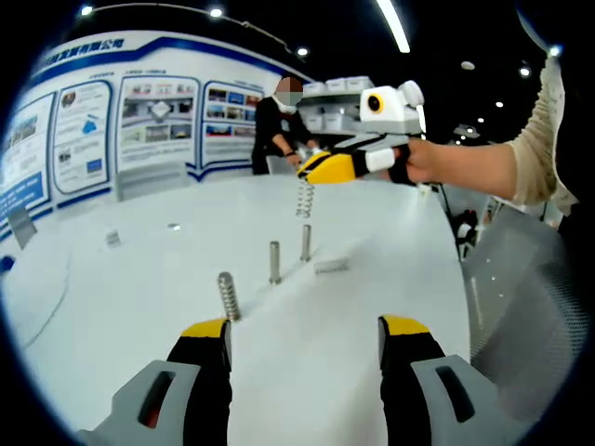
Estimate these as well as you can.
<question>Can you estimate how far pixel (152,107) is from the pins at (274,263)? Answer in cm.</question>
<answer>214.4 cm</answer>
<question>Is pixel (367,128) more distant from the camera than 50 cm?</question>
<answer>no</answer>
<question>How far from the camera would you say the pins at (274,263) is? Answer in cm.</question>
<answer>24.1 cm</answer>
